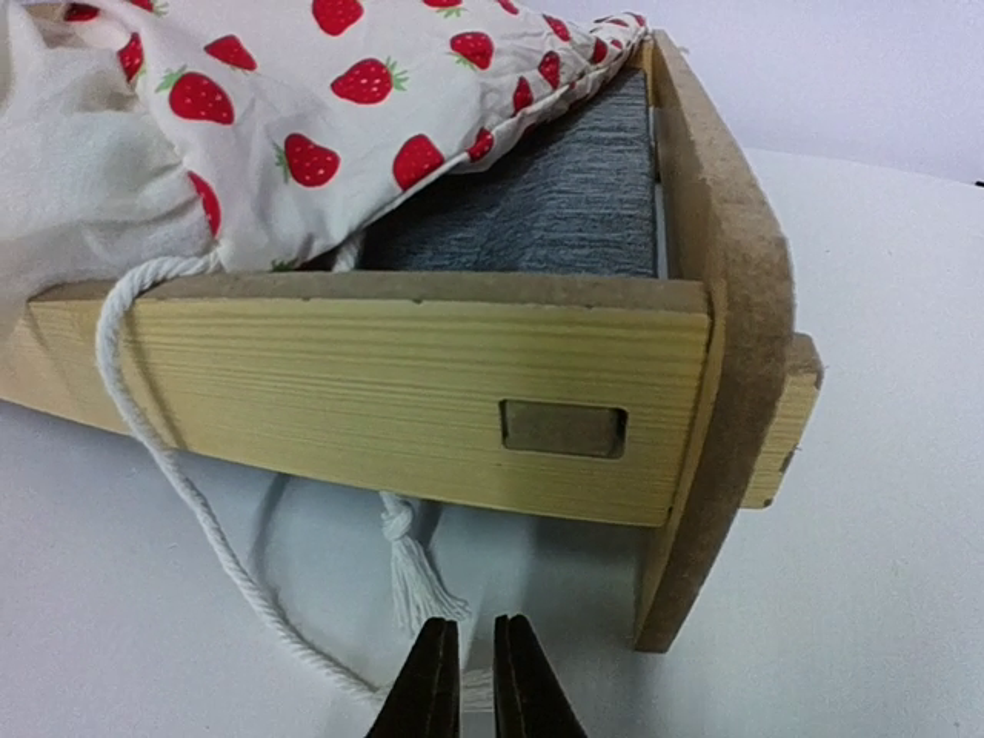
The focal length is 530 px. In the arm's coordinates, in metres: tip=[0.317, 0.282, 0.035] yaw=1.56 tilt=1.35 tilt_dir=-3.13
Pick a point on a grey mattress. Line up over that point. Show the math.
Grey mattress: pixel (565, 203)
Spot straight below the gripper: (500, 695)
Error right in the image ≈ 0.032 m
Error up in the image ≈ 0.100 m
Image right, in the arm's axes = (cos(yaw), sin(yaw)) = (cos(1.56), sin(1.56)) = (0.011, 1.000)
Image up, in the arm's axes = (-sin(yaw), cos(yaw)) = (-1.000, 0.011)
Move = error right × image right + error up × image up = 0.032 × (0.011, 1.000) + 0.100 × (-1.000, 0.011) = (-0.100, 0.033) m
Goal = tip + move = (0.317, 0.282) + (-0.100, 0.033) = (0.217, 0.315) m
Length of the move = √((-0.100)² + 0.033²) = 0.105 m
Already lined up (within 0.02 m)? 0.105 ≥ 0.02, so no
